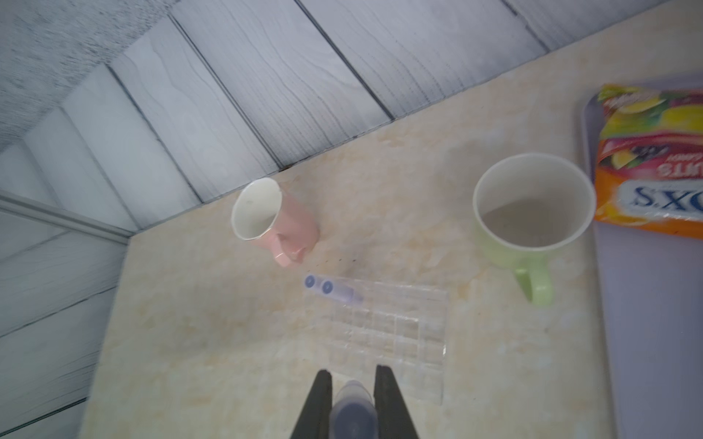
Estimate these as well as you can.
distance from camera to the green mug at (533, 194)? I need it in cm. Close to 24.7 centimetres.
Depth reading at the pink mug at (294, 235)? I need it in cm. It's about 33.4 centimetres away.
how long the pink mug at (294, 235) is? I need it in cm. I'd say 12.2 centimetres.
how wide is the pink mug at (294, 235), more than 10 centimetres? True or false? false
